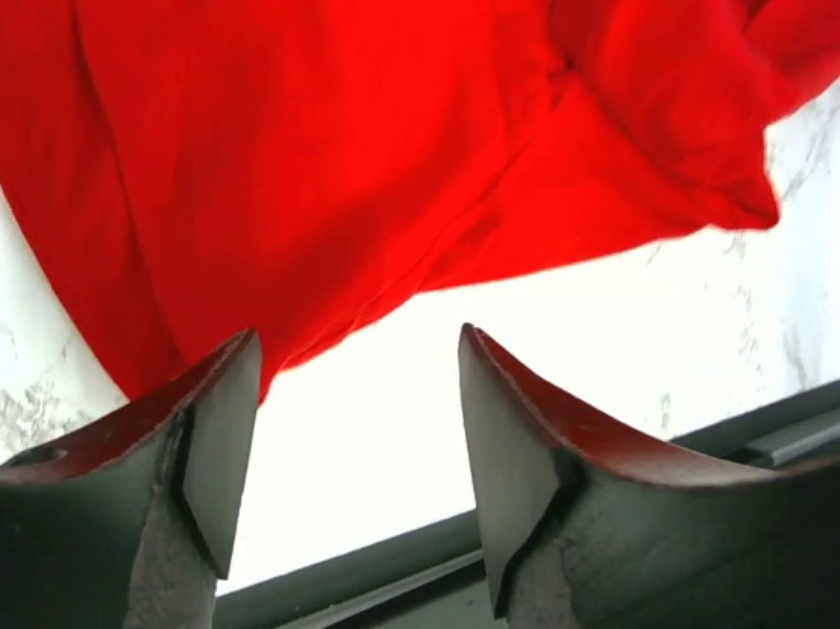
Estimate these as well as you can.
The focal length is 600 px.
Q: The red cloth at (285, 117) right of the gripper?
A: No.
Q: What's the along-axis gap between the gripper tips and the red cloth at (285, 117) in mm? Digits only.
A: 85
